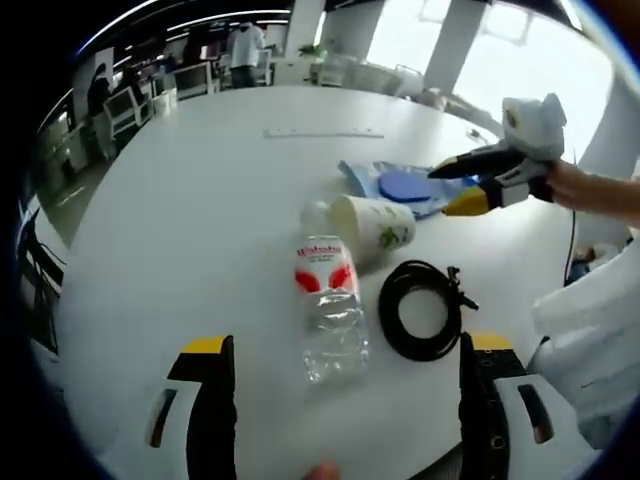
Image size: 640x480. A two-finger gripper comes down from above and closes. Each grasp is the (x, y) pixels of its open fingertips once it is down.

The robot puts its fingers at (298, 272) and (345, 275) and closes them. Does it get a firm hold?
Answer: No

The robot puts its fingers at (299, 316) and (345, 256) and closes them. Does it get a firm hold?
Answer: No

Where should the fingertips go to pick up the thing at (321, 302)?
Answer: [[282, 279], [363, 283]]

